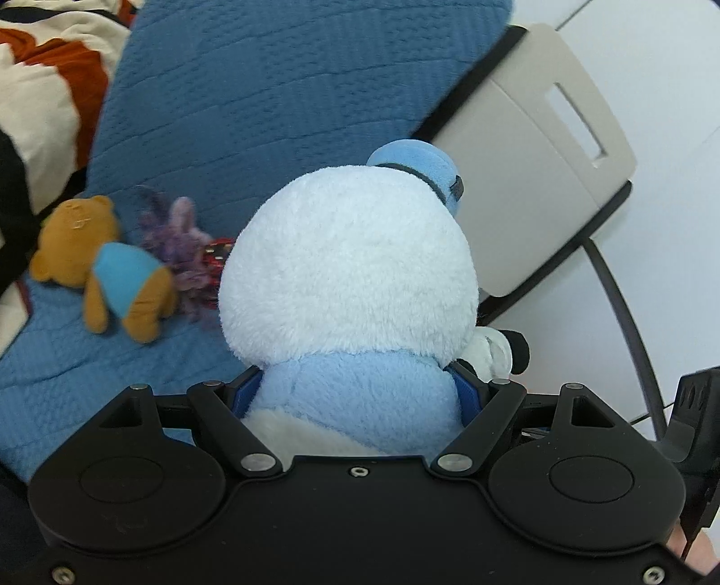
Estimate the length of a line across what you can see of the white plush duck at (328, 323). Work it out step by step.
Physical size ≈ 9.9 cm
Endpoints: (231, 351), (477, 281)
Size in the image = √((477 - 231)² + (351 - 281)²) = 256 px
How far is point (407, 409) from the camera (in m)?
0.09
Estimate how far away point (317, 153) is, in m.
0.36
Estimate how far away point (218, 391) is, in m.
0.10
